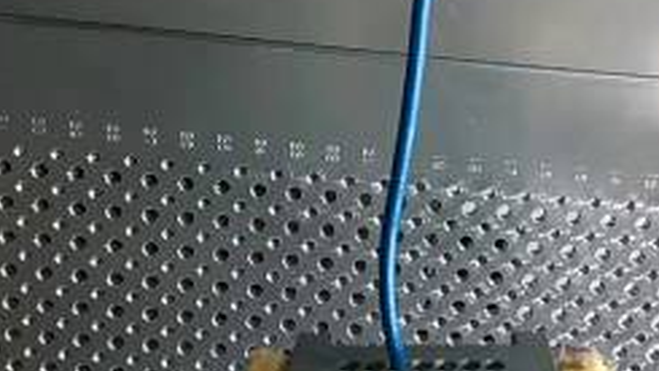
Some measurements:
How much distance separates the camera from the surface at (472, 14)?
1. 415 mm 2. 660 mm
1.
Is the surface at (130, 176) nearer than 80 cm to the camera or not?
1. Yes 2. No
1.
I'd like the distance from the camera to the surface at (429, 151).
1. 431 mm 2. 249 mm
1.
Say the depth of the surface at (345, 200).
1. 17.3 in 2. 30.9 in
1.
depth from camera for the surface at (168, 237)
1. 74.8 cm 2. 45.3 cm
2.
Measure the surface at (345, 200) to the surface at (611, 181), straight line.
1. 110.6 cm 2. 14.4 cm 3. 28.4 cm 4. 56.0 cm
2.
